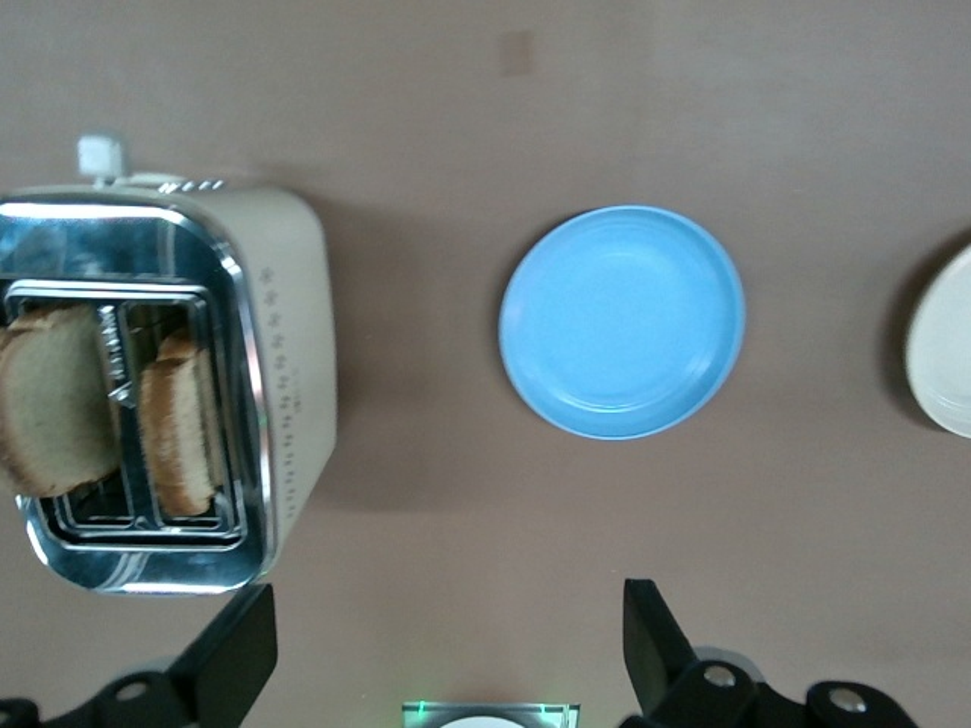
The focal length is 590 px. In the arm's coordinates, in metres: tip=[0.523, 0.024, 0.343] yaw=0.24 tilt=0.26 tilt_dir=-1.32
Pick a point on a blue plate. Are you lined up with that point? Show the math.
Blue plate: at (622, 319)
Going straight down, the gripper lands at: (475, 299)
Gap right in the picture ~ 0.124 m
Gap up in the picture ~ -0.018 m
Picture right, in the arm's axes = (cos(yaw), sin(yaw)) = (cos(0.24), sin(0.24)) = (0.971, 0.238)
Picture up, in the arm's axes = (-sin(yaw), cos(yaw)) = (-0.238, 0.971)
Move = gap right * picture right + gap up * picture up = 0.124 * (0.971, 0.238) + (-0.018) * (-0.238, 0.971) = (0.125, 0.012) m
New position = tip + move = (0.523, 0.024) + (0.125, 0.012) = (0.648, 0.036) m
Length of the move = sqrt(0.125**2 + 0.012**2) = 0.126 m
Lined up (within 0.02 m)? 0.126 >= 0.02, so no
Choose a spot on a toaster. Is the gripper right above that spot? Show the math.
Toaster: at (214, 261)
Going straight down, the gripper lands at: (475, 299)
Gap right in the picture ~ -0.131 m
Gap up in the picture ~ 0.066 m
Picture right, in the arm's axes = (cos(yaw), sin(yaw)) = (cos(0.24), sin(0.24)) = (0.971, 0.238)
Picture up, in the arm's axes = (-sin(yaw), cos(yaw)) = (-0.238, 0.971)
Move = gap right * picture right + gap up * picture up = -0.131 * (0.971, 0.238) + 0.066 * (-0.238, 0.971) = (-0.143, 0.033) m
New position = tip + move = (0.523, 0.024) + (-0.143, 0.033) = (0.380, 0.057) m
Length of the move = sqrt((-0.143)**2 + 0.033**2) = 0.147 m
Lined up (within 0.02 m)? 0.147 >= 0.02, so no
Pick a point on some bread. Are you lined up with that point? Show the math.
Bread: at (58, 443)
Going straight down, the gripper lands at: (475, 299)
Gap right in the picture ~ -0.225 m
Gap up in the picture ~ -0.028 m
Picture right, in the arm's axes = (cos(yaw), sin(yaw)) = (cos(0.24), sin(0.24)) = (0.971, 0.238)
Picture up, in the arm's axes = (-sin(yaw), cos(yaw)) = (-0.238, 0.971)
Move = gap right * picture right + gap up * picture up = -0.225 * (0.971, 0.238) + (-0.028) * (-0.238, 0.971) = (-0.212, -0.081) m
New position = tip + move = (0.523, 0.024) + (-0.212, -0.081) = (0.311, -0.057) m
Length of the move = sqrt((-0.212)**2 + (-0.081)**2) = 0.227 m
Lined up (within 0.02 m)? 0.227 >= 0.02, so no
